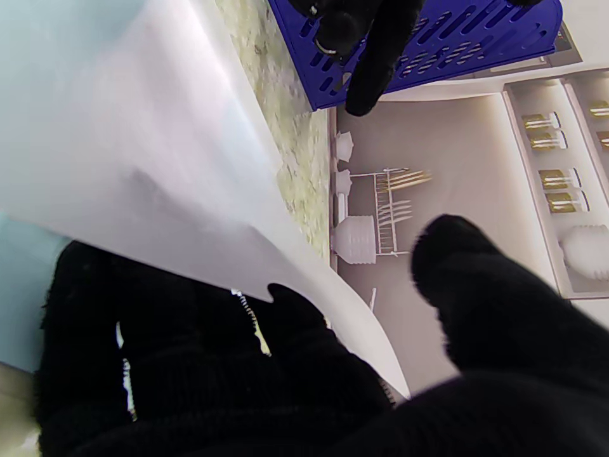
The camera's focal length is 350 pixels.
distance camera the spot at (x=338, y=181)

Maybe 75.9 centimeters.

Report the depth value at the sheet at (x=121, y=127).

Around 12.6 centimeters.

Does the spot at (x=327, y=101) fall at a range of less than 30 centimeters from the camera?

No

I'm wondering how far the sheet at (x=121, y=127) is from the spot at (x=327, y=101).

Straight line: 43.7 centimeters.

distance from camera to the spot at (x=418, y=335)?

Around 57.0 centimeters.

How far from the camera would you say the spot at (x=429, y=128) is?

80.0 centimeters.

